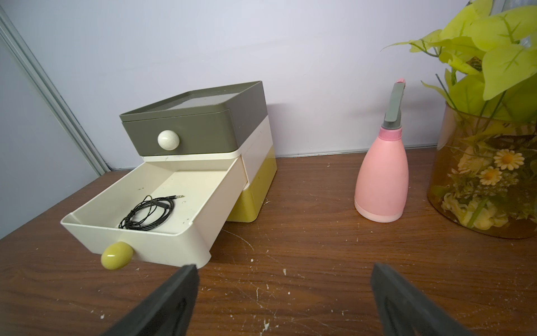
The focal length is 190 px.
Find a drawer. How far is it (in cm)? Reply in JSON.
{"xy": [213, 201], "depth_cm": 25.2}
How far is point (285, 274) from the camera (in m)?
0.28
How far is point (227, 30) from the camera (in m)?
0.47
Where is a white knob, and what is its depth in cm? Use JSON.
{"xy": [168, 138], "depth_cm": 29.2}
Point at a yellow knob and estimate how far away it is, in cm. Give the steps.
Location: (116, 257)
Opposite edges: (107, 247), (125, 265)
Size in the image = √((125 - 107)² + (265 - 247)²) = 25 px
True size ≈ 2.9 cm
Distance from the camera = focal length · true size / size in the image = 190 · 2.9 / 25 = 22.0 cm
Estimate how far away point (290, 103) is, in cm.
52.5
